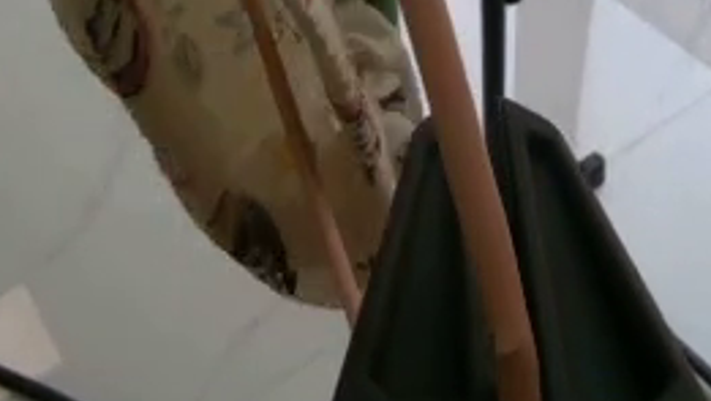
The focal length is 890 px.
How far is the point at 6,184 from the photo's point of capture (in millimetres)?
1156

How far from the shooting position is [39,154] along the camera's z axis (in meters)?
1.169

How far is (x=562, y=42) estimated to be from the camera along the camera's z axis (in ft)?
3.732

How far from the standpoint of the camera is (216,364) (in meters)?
1.002

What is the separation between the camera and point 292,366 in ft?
3.241

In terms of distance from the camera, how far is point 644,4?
1149 mm

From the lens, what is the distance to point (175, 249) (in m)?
1.080

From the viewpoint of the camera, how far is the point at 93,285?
3.520 feet

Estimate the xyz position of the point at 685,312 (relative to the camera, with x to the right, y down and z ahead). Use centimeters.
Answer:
(35.5, 12.0, 93.7)

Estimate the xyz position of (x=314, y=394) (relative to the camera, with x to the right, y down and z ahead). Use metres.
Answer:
(-0.043, 0.208, 0.972)

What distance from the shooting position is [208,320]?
3.376 ft
